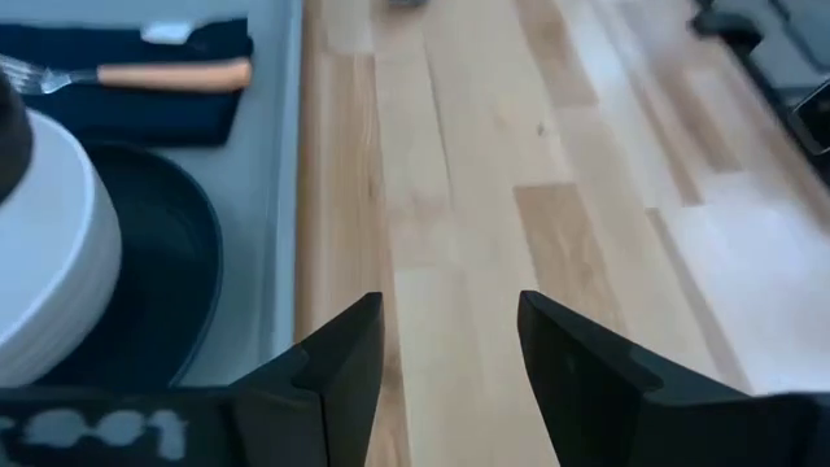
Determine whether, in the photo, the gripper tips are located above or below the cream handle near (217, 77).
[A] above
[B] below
B
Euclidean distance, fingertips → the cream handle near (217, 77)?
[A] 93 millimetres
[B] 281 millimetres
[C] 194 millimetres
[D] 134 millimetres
B
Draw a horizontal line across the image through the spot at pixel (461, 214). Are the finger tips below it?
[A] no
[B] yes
B
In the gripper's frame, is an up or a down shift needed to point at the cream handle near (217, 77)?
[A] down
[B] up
B
